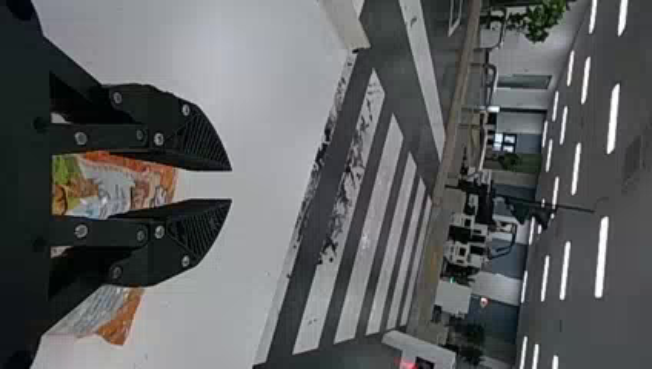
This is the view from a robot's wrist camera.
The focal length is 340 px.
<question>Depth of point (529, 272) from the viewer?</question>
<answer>~10.91 m.</answer>
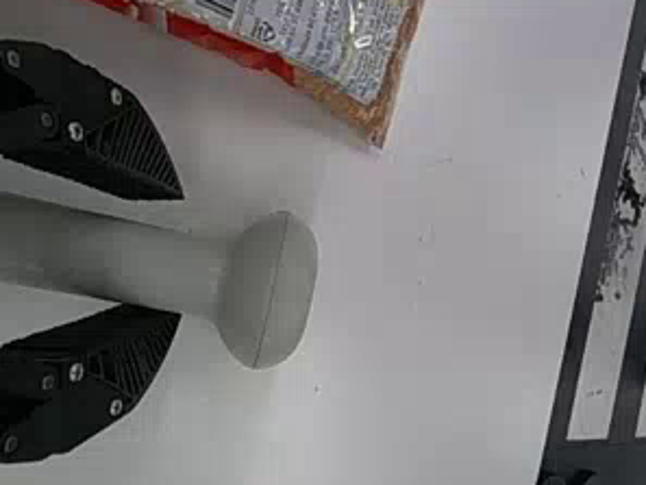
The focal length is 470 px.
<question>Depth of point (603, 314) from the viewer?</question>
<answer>~2.10 m.</answer>
